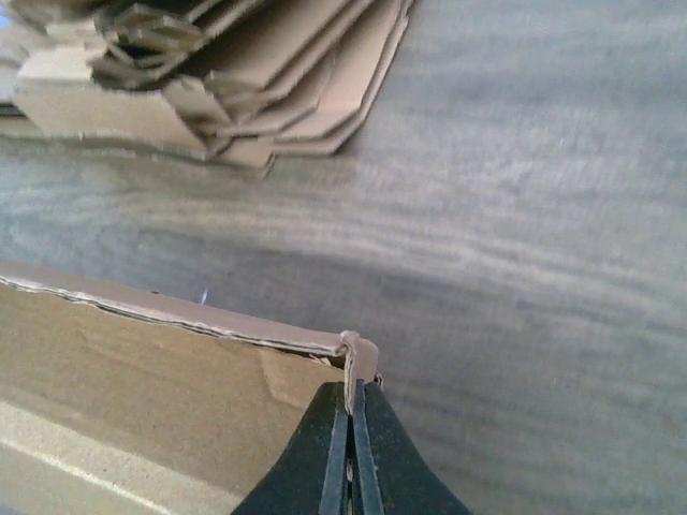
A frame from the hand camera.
Find the real distance, not the image one, between the surface at (449, 315) and the surface at (195, 261). Give it in centimeters.
18 centimeters.

Find the real distance, not the image one, between the surface at (313, 311) and the surface at (264, 53). Give it in centimeters.
25 centimeters.

Find the real distance, not the image one, between the surface at (435, 247) and the surface at (272, 217). Give it in centimeters.
12 centimeters.

Given 50 centimeters, is the surface at (264, 53) nearer the camera than that? Answer yes or no.
Yes.

I'm trying to figure out if the surface at (272, 217) or the surface at (435, 247) is closer to the camera. Which?
The surface at (435, 247).

